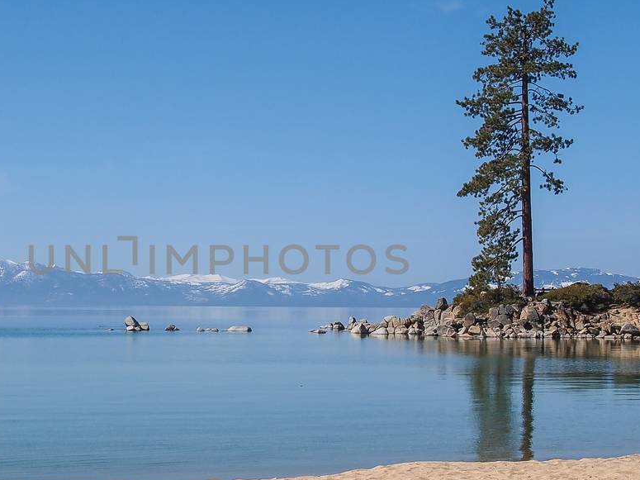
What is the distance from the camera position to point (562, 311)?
62566 millimetres

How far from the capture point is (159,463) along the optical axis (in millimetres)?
16282

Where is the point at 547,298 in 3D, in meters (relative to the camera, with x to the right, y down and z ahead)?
(15.52, 4.09, 64.89)

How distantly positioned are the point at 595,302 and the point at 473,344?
40.8 feet

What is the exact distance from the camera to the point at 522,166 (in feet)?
194

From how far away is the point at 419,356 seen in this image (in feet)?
156

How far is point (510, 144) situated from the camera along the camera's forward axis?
60484mm

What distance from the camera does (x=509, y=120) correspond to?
198 feet

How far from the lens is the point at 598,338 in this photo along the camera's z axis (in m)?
60.3

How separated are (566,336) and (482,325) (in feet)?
18.0

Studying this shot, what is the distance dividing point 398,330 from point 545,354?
25.0 meters

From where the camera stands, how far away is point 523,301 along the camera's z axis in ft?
209

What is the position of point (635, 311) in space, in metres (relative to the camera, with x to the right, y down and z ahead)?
(20.85, 4.79, 63.52)

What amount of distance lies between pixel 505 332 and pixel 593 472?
46882mm

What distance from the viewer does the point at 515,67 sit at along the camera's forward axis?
2378 inches

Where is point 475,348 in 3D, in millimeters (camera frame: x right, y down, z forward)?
(8722, 6202, 53143)
